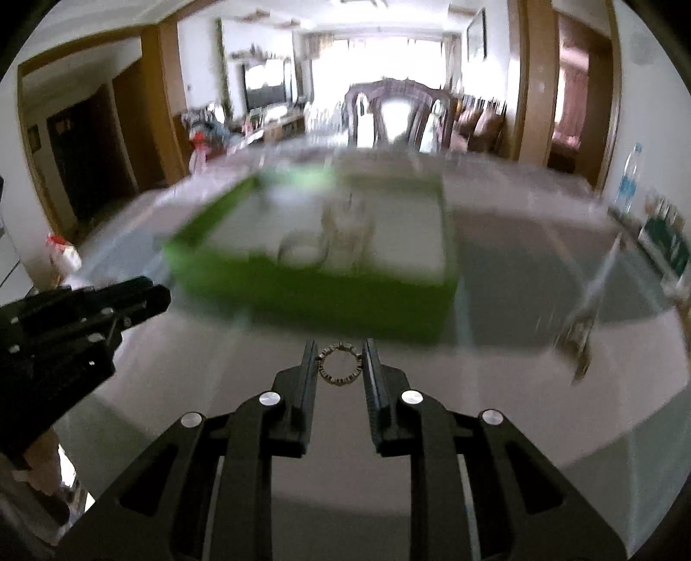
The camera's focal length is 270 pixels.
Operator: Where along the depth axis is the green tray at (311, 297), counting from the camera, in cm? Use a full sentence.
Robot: The depth of the green tray at (311, 297) is 21.1 cm.
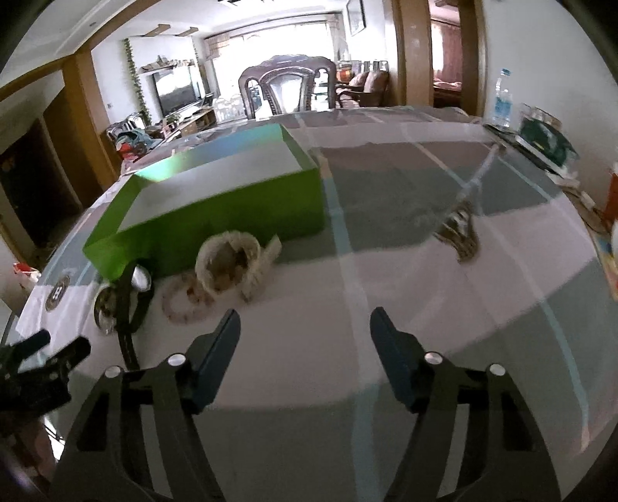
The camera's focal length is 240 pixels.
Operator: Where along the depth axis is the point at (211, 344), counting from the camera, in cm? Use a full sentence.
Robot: The depth of the point at (211, 344) is 8.0 cm.
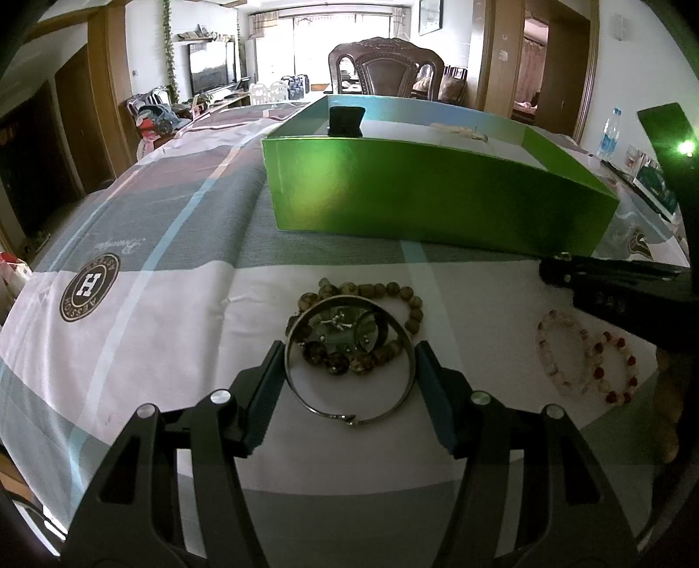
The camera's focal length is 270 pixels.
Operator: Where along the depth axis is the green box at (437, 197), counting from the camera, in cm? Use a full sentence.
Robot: The depth of the green box at (437, 197) is 16.1 cm.
